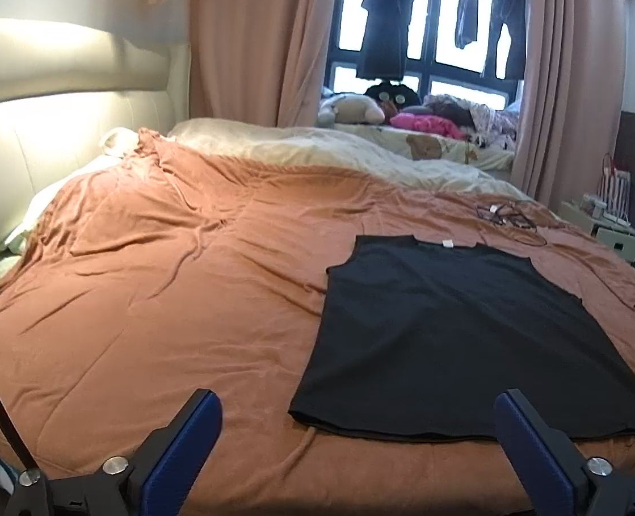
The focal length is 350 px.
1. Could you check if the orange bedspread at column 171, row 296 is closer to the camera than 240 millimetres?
Nope
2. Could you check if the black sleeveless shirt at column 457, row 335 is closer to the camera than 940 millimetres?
Yep
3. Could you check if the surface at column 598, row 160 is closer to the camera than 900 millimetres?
Nope
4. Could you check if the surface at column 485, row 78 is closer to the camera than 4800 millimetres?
Yep
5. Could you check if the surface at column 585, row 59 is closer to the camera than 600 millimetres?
Nope
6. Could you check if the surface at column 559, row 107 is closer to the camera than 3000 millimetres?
Yep
